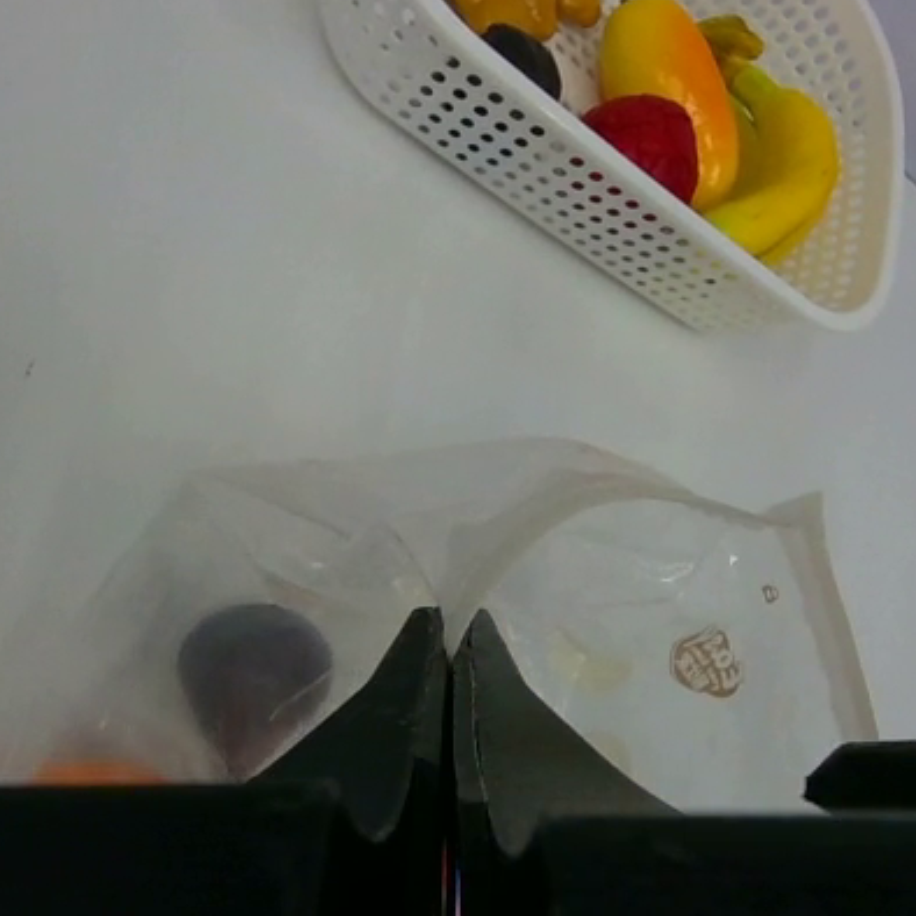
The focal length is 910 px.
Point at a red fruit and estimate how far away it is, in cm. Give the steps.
Position in the image: (647, 126)
Endpoints: (615, 101), (699, 167)
Span in pixels = √((699 − 615)² + (167 − 101)²) = 107 px
Actual span ≈ 5.2 cm
Distance from the camera = focal length × actual span / span in pixels = 910 × 5.2 / 107 = 44.2 cm
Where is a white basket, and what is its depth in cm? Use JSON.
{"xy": [403, 45], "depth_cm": 36.3}
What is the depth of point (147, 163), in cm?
34.9
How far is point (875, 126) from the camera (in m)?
0.532
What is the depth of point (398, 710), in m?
0.099
